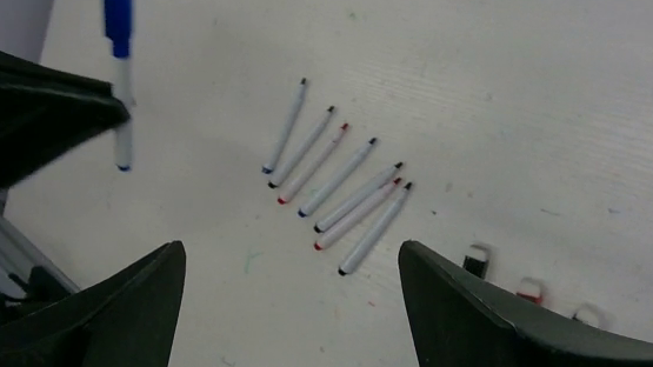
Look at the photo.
The fingertips would draw even with the pen at column 372, row 237 after a forward move of 9.7cm.
In the left-right direction, the pen at column 372, row 237 is displaced from the claw by 5.7cm to the right.
